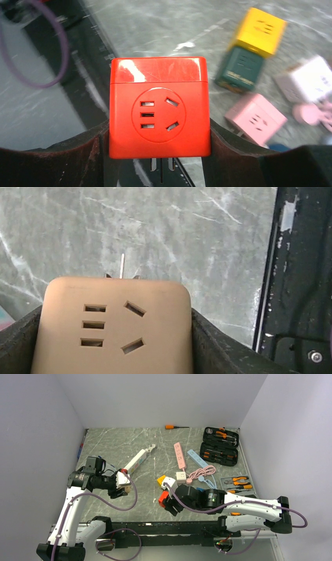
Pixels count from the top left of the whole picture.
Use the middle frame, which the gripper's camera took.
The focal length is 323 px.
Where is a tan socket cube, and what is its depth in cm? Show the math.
Position in the image: (108, 370)
Opposite edges: (32, 364), (193, 364)
Size in the image = 193 - 32 = 161 px
Physical size ≈ 5.6 cm
Depth = focal length × physical size / size in the image = 323 × 5.6 / 161 = 11.2 cm
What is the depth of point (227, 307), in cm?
32.9
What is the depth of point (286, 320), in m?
0.320
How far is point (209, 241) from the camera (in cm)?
33.0
